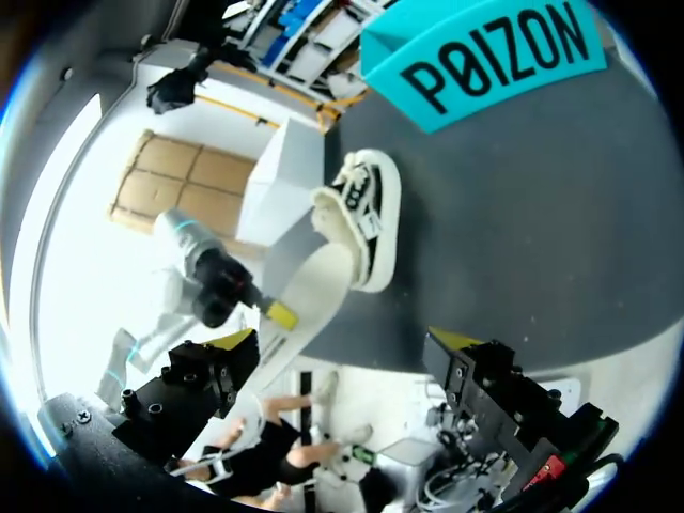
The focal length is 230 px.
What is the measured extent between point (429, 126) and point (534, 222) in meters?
0.231

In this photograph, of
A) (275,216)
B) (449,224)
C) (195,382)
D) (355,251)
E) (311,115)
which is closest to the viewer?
(195,382)

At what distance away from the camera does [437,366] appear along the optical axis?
0.284ft

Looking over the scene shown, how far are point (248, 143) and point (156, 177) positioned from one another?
3.003ft

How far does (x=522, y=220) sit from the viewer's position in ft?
0.632

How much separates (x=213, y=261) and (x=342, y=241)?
0.204 m

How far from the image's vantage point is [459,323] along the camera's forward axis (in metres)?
0.233

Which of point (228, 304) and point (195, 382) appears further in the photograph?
point (228, 304)

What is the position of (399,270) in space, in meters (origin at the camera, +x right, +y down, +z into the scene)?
(0.083, 0.026, 0.329)

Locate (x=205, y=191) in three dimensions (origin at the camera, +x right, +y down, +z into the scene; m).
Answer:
(-0.992, -0.443, 1.385)

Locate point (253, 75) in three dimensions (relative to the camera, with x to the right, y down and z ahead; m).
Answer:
(-0.837, -1.668, 1.519)

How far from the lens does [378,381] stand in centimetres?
115.3

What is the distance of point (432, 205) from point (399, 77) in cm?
19.1

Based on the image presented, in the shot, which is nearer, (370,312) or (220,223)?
(370,312)

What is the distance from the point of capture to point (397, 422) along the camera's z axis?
0.966 m

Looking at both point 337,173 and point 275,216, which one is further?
point 275,216

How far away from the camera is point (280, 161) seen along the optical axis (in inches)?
20.56

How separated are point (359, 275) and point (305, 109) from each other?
91.02 inches

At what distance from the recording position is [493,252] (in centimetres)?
21.8

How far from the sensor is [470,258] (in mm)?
241

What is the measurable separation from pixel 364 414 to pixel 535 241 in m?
1.427

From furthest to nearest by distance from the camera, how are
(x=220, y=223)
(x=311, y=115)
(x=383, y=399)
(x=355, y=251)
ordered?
1. (x=311, y=115)
2. (x=220, y=223)
3. (x=383, y=399)
4. (x=355, y=251)

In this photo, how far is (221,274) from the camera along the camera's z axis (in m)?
0.284
